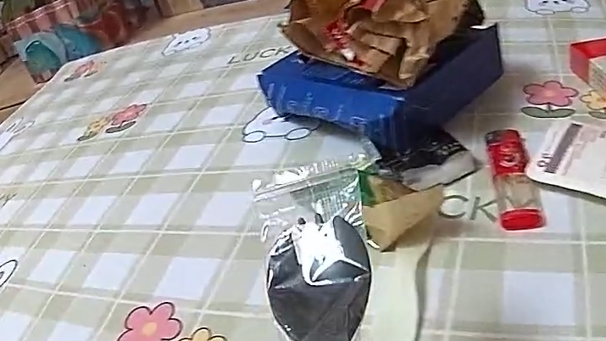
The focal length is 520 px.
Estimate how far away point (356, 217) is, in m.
0.152
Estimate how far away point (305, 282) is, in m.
0.139
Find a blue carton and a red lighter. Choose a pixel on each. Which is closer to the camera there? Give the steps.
Blue carton: pixel (299, 87), depth ≈ 35.5 cm
Red lighter: pixel (516, 194), depth ≈ 27.9 cm
Depths: 27.9 < 35.5
Closer: red lighter
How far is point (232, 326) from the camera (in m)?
0.268
